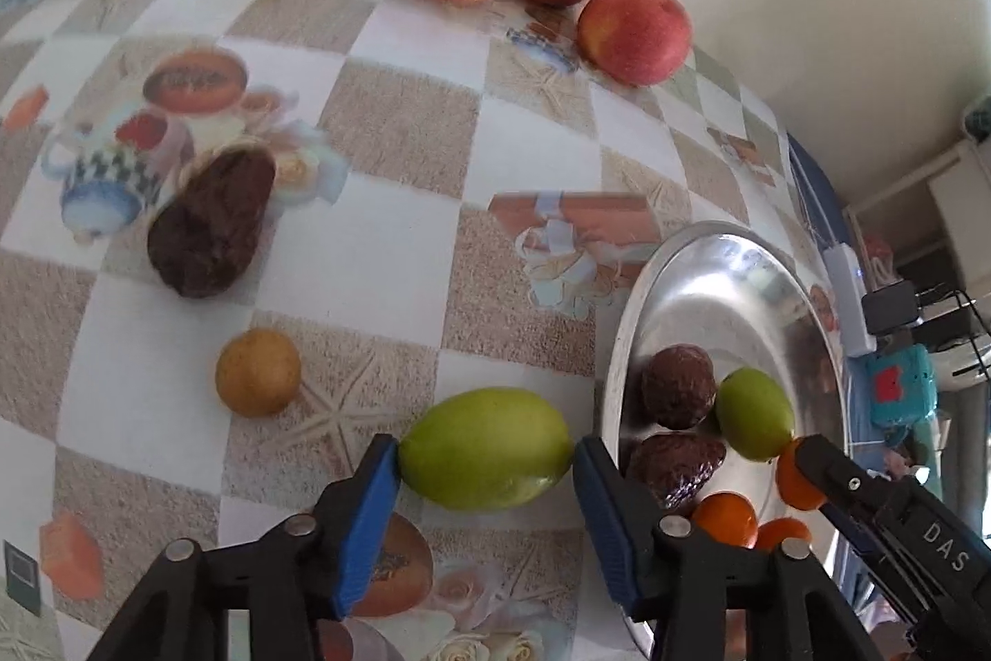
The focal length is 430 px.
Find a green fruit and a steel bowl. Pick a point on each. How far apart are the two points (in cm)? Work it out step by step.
Green fruit: pixel (488, 449), depth ≈ 11.2 cm
Steel bowl: pixel (714, 290), depth ≈ 21.4 cm
Offset across the image ≈ 14.1 cm
Depth offset = 21.4 - 11.2 = 10.2 cm
Distance = sqrt(offset across the image^2 + depth offset^2) = sqrt(14.1^2 + 10.2^2) = 17.4 cm
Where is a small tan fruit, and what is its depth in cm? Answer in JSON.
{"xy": [258, 377], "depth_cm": 10.6}
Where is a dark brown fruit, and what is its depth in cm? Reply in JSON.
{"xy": [680, 386], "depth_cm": 15.9}
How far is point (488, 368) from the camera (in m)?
0.158
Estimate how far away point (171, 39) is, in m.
0.130
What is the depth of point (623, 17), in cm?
20.4
